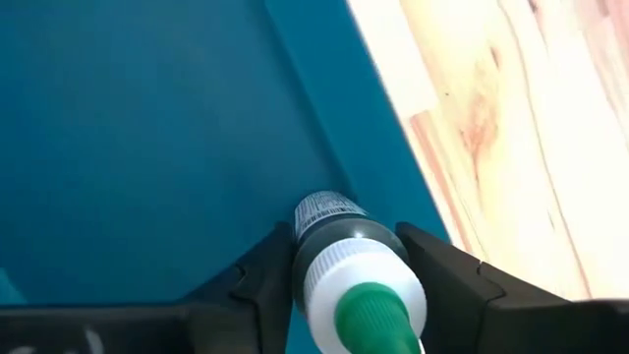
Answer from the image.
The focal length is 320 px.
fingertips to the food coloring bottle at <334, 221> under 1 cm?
no
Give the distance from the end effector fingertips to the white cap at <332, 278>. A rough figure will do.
4 cm
